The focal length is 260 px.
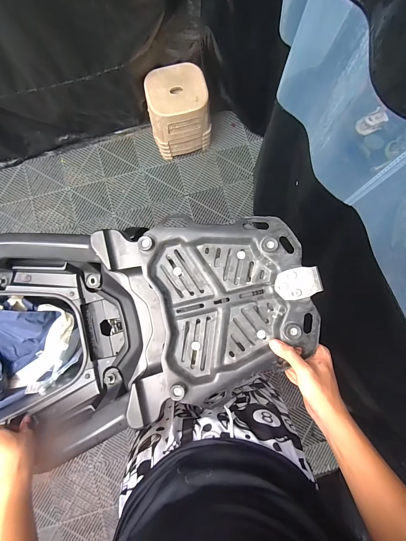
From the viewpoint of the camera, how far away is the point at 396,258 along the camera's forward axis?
616mm

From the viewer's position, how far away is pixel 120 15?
2.852 ft

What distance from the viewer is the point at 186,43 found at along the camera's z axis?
3.388ft

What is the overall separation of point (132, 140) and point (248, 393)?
1.38 meters

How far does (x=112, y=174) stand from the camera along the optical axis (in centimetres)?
143.8

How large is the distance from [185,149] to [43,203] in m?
0.81

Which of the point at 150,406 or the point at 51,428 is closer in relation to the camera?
the point at 150,406

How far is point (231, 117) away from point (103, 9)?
76.7 centimetres

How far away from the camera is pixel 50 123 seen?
120.1 centimetres

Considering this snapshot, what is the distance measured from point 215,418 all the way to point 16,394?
1.515 feet

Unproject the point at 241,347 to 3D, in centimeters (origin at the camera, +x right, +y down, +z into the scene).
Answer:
(5.9, 11.9, 40.7)

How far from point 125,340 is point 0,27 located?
95.8 centimetres

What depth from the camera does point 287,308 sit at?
1.307ft

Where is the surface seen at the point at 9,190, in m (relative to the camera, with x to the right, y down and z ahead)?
(-1.038, -0.429, 1.412)

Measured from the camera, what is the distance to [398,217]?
0.59 metres

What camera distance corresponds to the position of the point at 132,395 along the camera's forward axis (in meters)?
0.41

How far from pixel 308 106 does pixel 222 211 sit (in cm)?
79.1

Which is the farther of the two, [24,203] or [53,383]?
[24,203]

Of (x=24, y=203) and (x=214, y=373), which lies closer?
(x=214, y=373)

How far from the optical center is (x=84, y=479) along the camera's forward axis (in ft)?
4.10

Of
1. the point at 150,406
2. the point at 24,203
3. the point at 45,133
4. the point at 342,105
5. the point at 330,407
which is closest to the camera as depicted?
the point at 330,407

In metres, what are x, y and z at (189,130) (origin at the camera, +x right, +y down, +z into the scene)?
(-0.065, -0.659, 1.239)

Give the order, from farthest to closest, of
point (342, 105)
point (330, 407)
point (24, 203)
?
1. point (24, 203)
2. point (342, 105)
3. point (330, 407)
